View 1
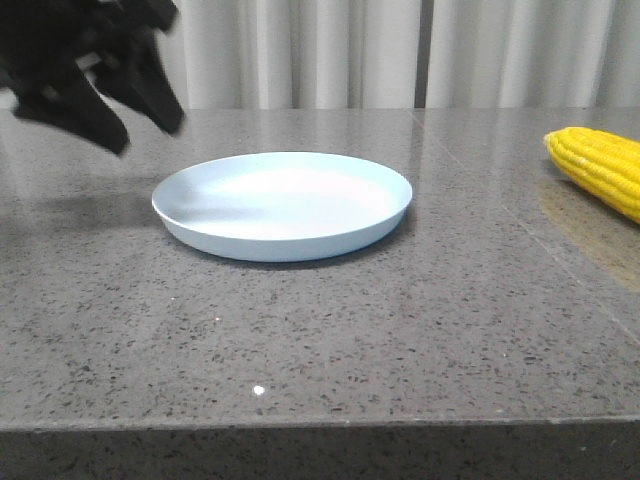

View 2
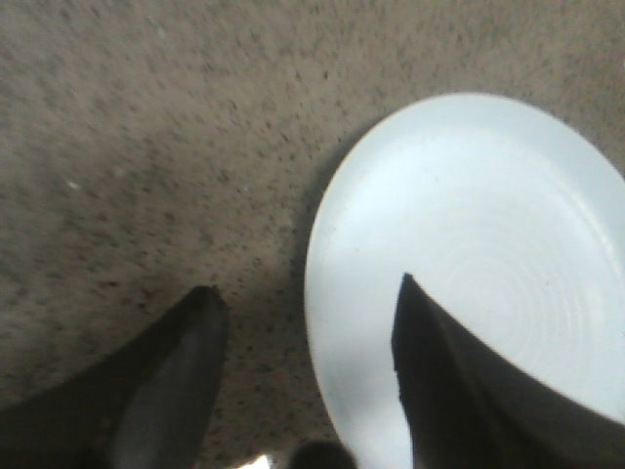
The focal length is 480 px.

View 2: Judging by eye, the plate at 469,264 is 21.5 cm from the camera.
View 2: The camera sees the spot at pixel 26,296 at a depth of 15.9 cm.
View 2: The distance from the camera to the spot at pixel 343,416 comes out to 16.8 cm.
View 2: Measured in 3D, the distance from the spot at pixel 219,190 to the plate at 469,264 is 11.4 cm.
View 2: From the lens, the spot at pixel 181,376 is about 9.2 cm away.
